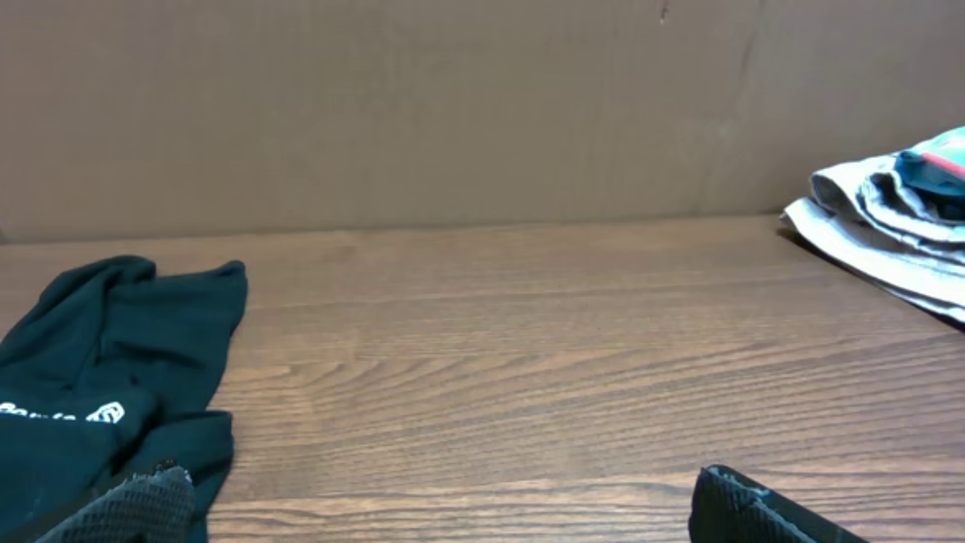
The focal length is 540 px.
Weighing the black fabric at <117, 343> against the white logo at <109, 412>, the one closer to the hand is the white logo.
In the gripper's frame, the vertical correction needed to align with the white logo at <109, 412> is 11.4 cm down.
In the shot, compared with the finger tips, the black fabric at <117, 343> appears higher.
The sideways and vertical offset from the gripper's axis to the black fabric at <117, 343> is 23.4 cm to the left and 12.6 cm down.
